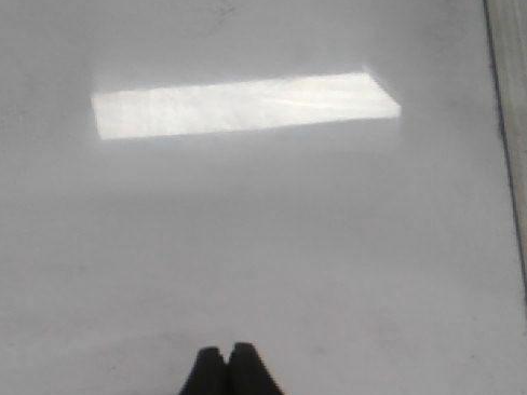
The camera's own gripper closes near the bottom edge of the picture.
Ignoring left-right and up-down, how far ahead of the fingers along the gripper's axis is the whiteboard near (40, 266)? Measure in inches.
1.8
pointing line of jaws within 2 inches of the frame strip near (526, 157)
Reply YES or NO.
NO
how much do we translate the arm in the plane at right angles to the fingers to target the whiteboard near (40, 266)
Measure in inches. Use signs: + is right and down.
-2.2, -0.4
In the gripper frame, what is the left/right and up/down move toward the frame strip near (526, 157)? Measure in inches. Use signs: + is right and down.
3.5, -1.5
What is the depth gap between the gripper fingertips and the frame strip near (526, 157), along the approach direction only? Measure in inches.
2.2
